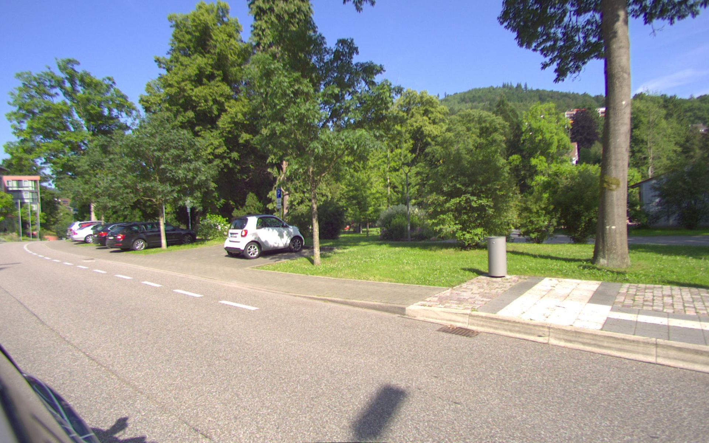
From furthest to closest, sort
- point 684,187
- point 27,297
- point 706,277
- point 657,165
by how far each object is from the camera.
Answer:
point 657,165
point 684,187
point 27,297
point 706,277

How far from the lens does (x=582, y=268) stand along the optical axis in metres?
7.42

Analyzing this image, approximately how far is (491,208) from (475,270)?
393 centimetres

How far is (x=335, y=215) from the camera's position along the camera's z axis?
18.8 metres

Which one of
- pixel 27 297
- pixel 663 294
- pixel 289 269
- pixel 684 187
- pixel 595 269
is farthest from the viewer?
pixel 684 187

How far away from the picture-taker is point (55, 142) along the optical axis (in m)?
35.4

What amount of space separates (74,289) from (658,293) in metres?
11.6

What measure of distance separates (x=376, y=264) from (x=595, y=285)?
4.99 meters

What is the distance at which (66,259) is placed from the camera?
17208 mm

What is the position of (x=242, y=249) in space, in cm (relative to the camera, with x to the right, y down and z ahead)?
(-373, 97, 1286)

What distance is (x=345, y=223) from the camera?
61.5 feet

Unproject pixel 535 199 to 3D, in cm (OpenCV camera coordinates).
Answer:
(671, -71, 1325)

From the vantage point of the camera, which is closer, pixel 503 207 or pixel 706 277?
pixel 706 277

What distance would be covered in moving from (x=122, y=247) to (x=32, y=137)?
25.3 metres

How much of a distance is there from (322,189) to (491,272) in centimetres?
2433

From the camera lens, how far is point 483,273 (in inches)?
309

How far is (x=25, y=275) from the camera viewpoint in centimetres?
1151

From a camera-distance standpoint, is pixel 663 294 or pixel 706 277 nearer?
pixel 663 294

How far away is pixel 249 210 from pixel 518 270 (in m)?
32.2

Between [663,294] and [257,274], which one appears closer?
[663,294]

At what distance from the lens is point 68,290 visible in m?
8.67

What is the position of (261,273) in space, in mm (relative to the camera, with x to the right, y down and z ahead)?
(-2388, 1422, 10123)

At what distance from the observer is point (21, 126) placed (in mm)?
34648
